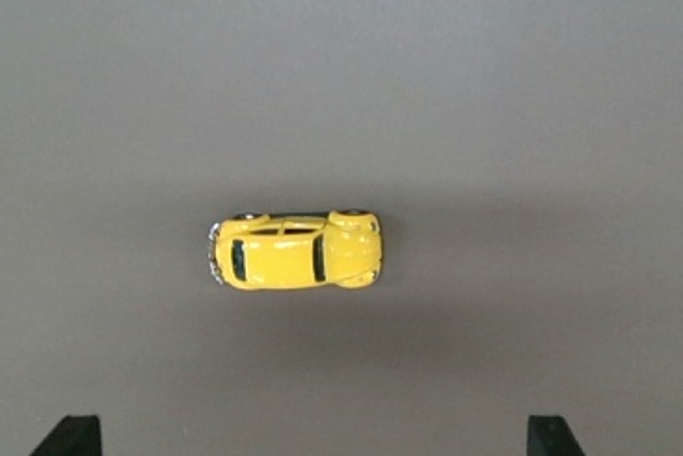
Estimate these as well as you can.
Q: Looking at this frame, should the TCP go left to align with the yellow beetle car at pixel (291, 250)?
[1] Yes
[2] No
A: [1] Yes
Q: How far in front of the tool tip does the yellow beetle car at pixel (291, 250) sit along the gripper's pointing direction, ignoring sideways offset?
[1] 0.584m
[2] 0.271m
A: [2] 0.271m
